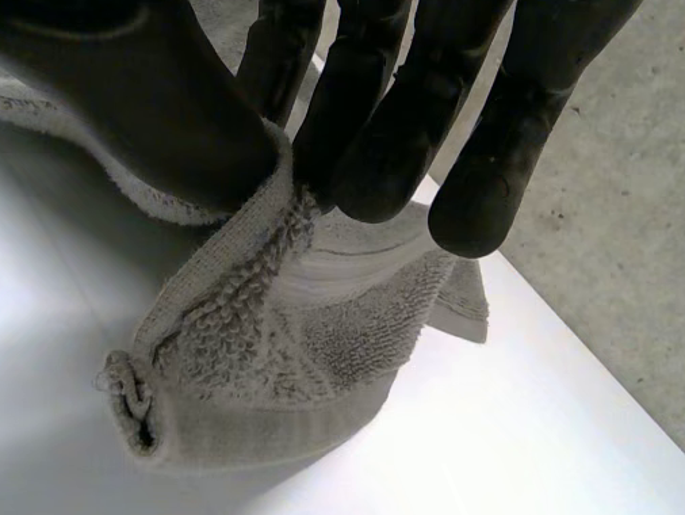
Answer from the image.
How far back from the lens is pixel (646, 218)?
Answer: Approximately 57.8 cm.
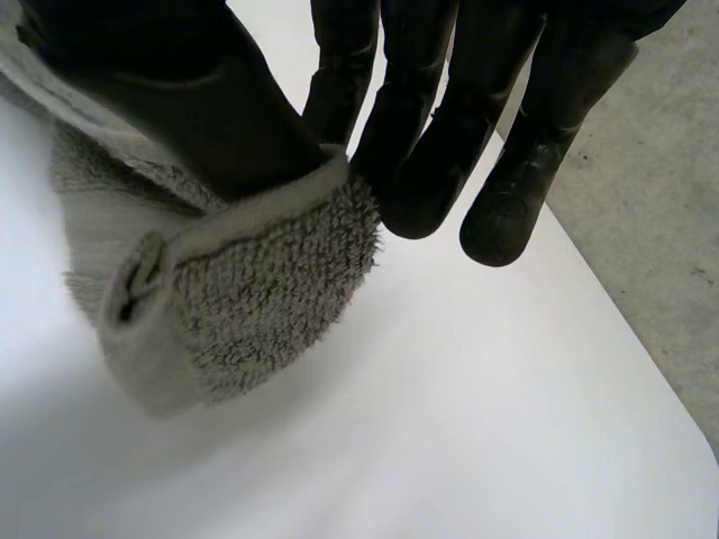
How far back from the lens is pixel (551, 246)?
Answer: Approximately 58.8 cm.
